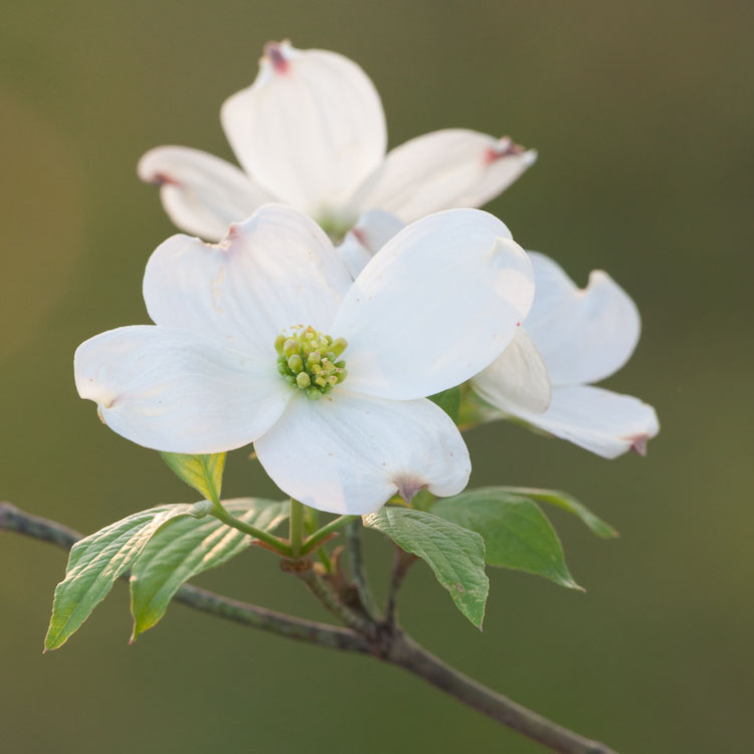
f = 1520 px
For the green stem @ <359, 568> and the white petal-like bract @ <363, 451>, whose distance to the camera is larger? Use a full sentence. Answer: Ranking the green stem @ <359, 568> and the white petal-like bract @ <363, 451> by depth, the farther comes out as the green stem.
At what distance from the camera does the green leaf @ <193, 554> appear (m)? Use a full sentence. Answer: From the lens, the green leaf @ <193, 554> is about 0.266 m away.
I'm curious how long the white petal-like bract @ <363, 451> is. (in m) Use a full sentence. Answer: Measured end to end, the white petal-like bract @ <363, 451> is approximately 0.034 m.
